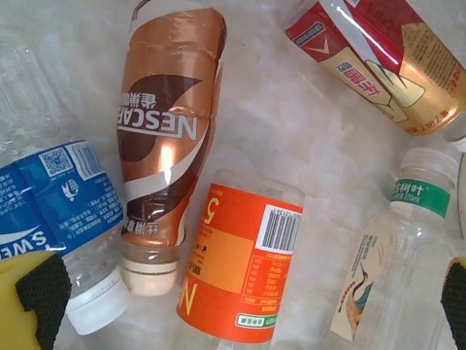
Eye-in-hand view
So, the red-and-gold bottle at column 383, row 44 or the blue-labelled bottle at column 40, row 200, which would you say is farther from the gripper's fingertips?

red-and-gold bottle

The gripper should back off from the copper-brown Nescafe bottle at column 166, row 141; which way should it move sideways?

right

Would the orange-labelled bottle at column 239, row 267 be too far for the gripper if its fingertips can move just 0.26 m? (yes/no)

No

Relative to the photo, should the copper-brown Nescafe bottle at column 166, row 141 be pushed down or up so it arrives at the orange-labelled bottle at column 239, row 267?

down

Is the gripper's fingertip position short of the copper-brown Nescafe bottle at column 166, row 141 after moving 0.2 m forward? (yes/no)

No

